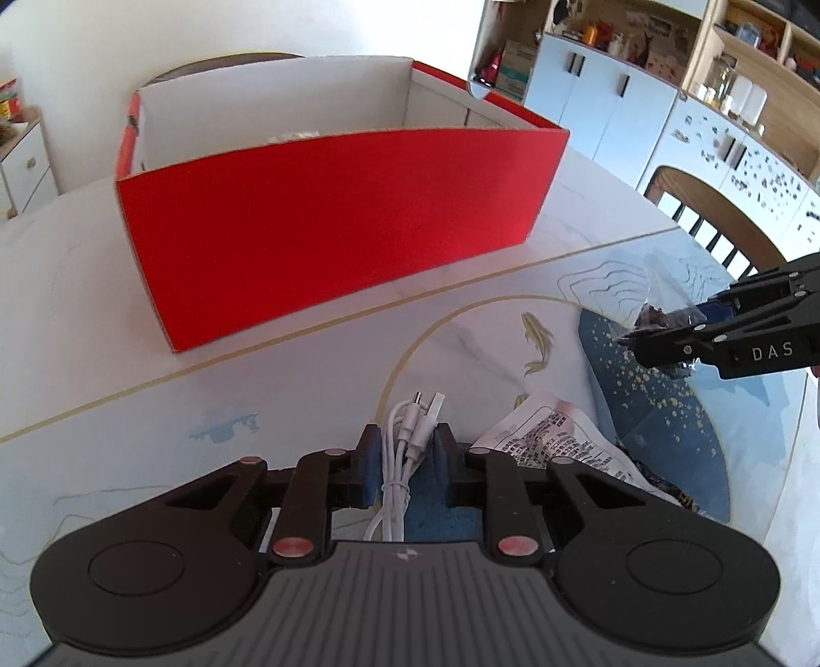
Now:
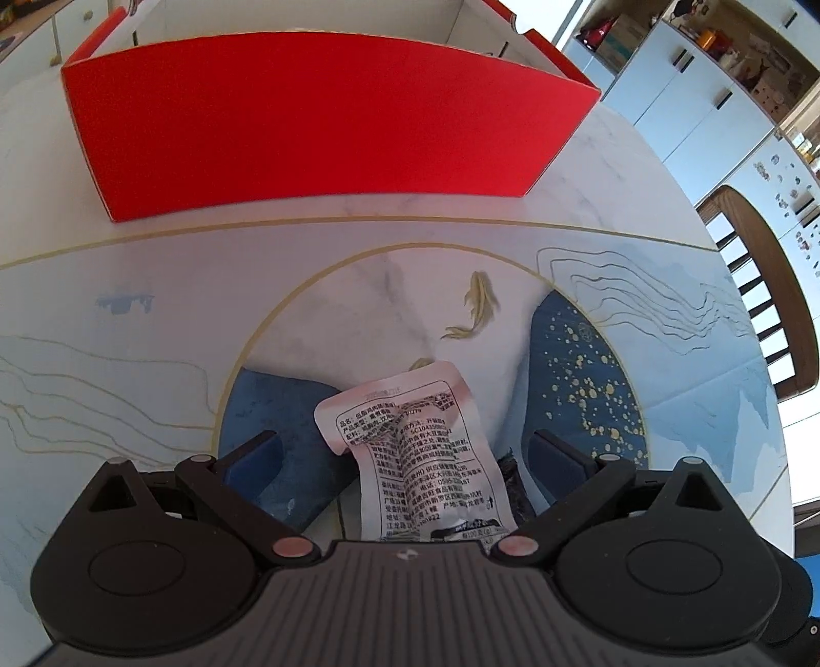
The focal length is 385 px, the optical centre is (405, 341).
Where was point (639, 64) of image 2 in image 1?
[539, 84]
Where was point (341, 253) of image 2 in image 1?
[414, 330]
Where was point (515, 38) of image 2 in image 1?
[477, 104]
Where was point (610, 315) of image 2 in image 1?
[629, 313]
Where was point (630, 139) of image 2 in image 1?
[573, 159]
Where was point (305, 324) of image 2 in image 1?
[415, 399]
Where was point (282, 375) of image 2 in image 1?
hidden
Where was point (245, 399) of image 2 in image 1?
hidden
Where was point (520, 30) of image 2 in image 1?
[478, 95]
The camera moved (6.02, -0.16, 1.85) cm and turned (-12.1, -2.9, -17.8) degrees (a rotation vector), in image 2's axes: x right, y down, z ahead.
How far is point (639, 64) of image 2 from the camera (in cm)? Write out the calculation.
Same point in image 1: (539, 84)
Lens distortion: too large to triangulate
Estimated depth: about 154.1 cm
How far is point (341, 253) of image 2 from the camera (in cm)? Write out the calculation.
Same point in image 1: (414, 330)
Lens distortion: small
With the camera's turn undone = (414, 330) rotated by (12.1, 2.9, 17.8) degrees = (450, 255)
Parallax in x = 450 - 341 = 109 px
Pixels from centre = 450 - 405 = 45 px
Depth = (focal length * move right - pixels from centre * move ahead) / parallax = (385 * 6.02 - 45 * 1.85) / 109 = (2317.7 - 83.25) / 109 = 2234.45 / 109 = 20.5 cm
